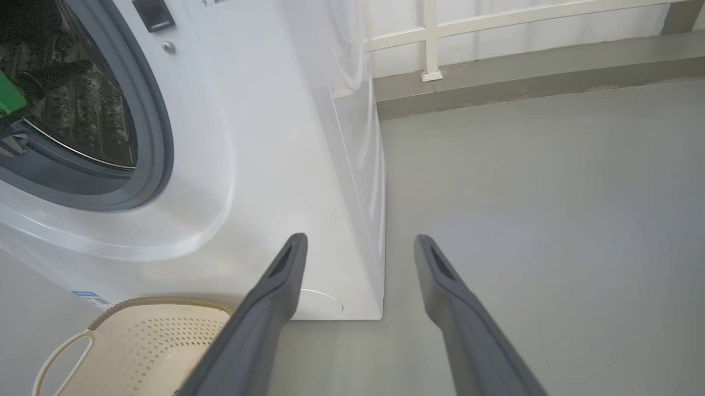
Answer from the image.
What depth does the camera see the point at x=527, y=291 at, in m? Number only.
0.43

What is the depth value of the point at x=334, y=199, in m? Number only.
0.26

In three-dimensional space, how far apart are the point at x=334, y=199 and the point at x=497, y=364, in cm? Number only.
21

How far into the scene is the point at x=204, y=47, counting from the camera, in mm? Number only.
173

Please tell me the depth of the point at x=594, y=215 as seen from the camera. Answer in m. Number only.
0.50

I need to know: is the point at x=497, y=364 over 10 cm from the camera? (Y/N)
N

